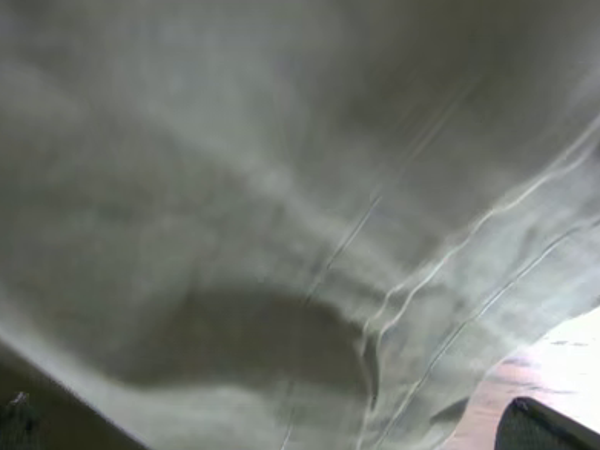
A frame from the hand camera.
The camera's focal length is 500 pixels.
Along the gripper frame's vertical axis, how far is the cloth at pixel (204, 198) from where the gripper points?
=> 2.8 cm up
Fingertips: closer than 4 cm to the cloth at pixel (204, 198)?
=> nope
